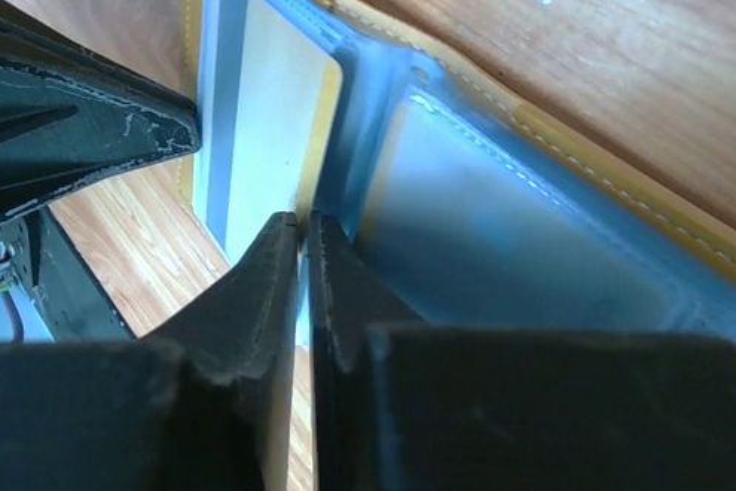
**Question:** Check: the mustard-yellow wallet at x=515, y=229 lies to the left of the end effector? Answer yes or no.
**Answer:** no

